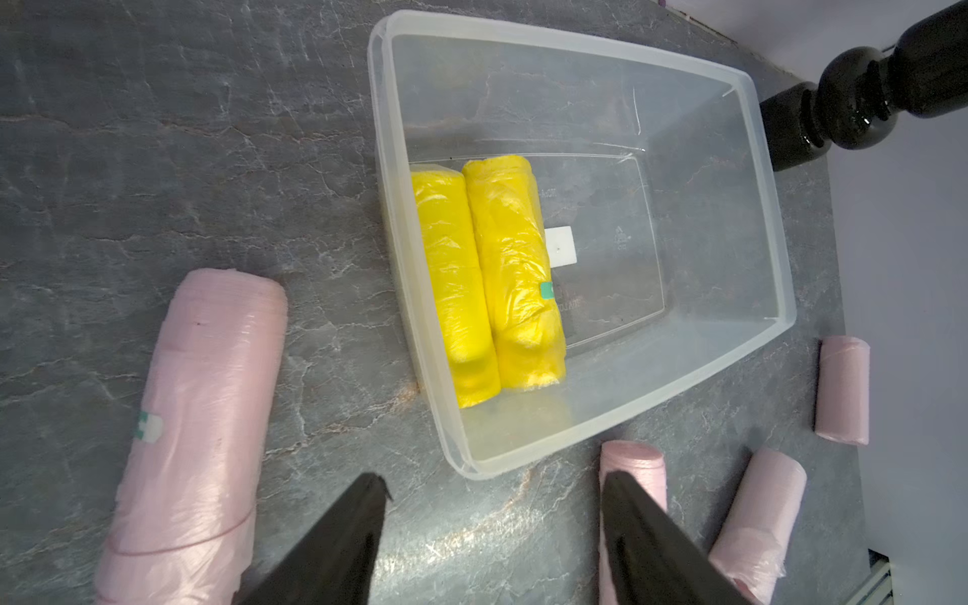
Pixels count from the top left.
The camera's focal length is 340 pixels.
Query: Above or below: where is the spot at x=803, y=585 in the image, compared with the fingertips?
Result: Below
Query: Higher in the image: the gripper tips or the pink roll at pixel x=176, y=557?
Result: The gripper tips
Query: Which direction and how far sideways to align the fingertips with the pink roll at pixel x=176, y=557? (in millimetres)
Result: 122 millimetres to the left
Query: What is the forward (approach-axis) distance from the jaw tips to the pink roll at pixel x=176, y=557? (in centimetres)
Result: Roughly 1.4 centimetres
